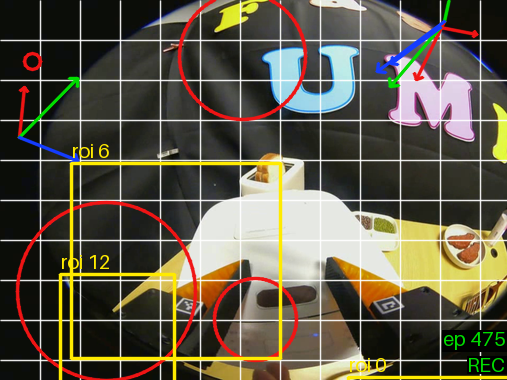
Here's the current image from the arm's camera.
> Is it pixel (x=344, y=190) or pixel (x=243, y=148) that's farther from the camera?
pixel (x=243, y=148)
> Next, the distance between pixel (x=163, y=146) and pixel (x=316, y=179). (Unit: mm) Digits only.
714
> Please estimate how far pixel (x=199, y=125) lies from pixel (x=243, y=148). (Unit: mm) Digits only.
256
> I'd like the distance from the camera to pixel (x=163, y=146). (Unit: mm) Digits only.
723
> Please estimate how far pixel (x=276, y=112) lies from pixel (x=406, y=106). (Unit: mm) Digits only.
420
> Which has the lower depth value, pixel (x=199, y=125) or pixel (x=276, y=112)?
pixel (x=276, y=112)
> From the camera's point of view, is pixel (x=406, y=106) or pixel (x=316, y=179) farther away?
pixel (x=316, y=179)
